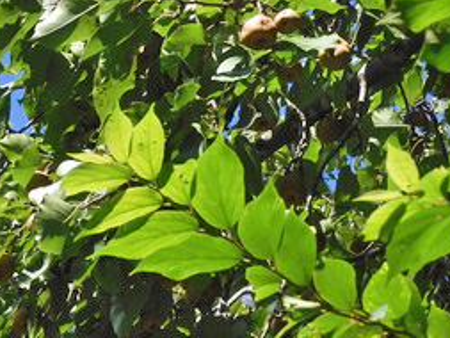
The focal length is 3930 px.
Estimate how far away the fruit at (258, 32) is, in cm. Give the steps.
Endpoints: (238, 32), (278, 32)
Physical size ≈ 6.6 cm
Size in pixels = 278 − 238 = 40 px
Distance from the camera = focal length × physical size ÷ size in pixels = 3930 × 6.6 ÷ 40 = 648.5 cm
